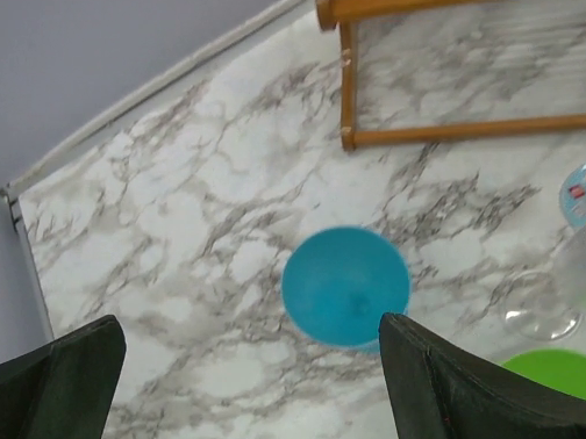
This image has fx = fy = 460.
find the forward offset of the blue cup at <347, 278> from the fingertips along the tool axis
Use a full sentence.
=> To be level with the blue cup at <347, 278>, the gripper must still advance 0.138 m.
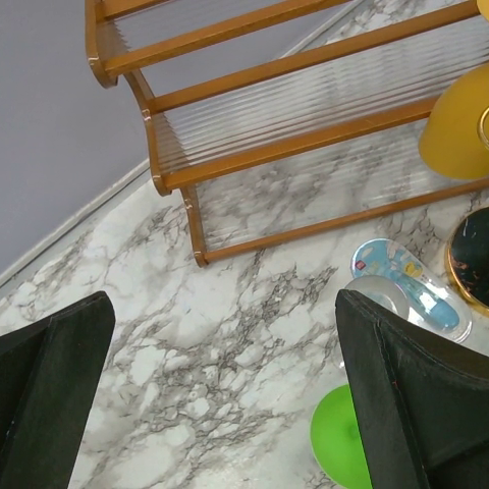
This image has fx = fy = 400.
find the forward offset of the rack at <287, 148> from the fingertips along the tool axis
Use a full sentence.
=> To be level with the rack at <287, 148>, the gripper must still advance 0.293 m.
